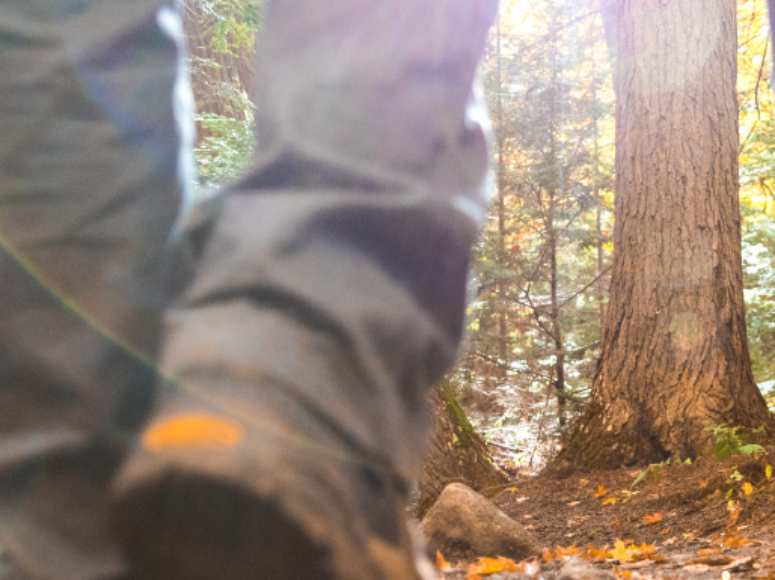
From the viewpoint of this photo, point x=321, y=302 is 83 centimeters away.
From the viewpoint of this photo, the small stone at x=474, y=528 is 233 centimeters away.
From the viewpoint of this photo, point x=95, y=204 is 87 centimeters away.
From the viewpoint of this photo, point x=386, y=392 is 85 centimeters away.
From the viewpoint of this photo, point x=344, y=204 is 84 centimeters away.
